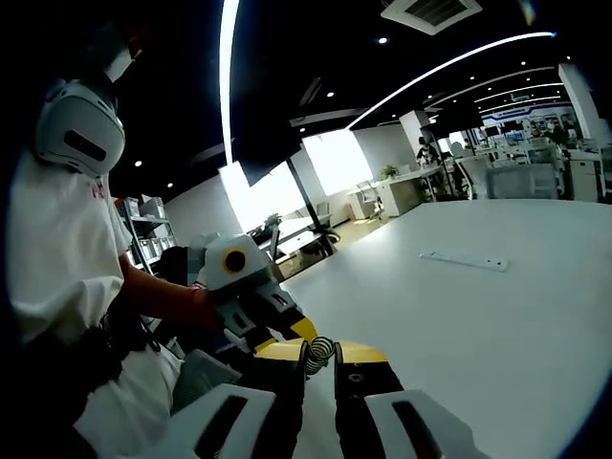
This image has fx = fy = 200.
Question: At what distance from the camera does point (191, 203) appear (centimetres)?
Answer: 376.2 centimetres

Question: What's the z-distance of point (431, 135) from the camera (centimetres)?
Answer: 290.5 centimetres

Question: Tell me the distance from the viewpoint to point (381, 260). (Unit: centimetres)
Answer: 68.6 centimetres

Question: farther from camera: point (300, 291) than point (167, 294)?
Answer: yes

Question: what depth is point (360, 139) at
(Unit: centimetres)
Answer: 487.4 centimetres

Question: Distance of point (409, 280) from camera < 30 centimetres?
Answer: no

